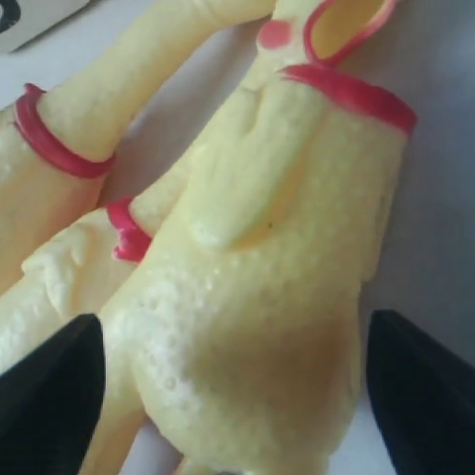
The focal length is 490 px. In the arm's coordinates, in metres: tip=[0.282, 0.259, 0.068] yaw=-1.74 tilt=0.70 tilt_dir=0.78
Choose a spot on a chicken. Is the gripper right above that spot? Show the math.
Chicken: at (21, 170)
Where the gripper would land: (249, 340)
Gap right in the picture ≈ -0.132 m
Gap up in the picture ≈ 0.054 m
Picture right, in the arm's axes = (cos(yaw), sin(yaw)) = (cos(-1.74), sin(-1.74)) = (-0.168, -0.986)
Picture up, in the arm's axes = (-sin(yaw), cos(yaw)) = (0.986, -0.168)
Move = gap right × picture right + gap up × picture up = -0.132 × (-0.168, -0.986) + 0.054 × (0.986, -0.168) = (0.075, 0.121) m
New position = tip + move = (0.282, 0.259) + (0.075, 0.121) = (0.357, 0.380) m
Distance to move = √(0.075² + 0.121²) = 0.142 m
Lined up (within 0.02 m)? 0.142 ≥ 0.02, so no
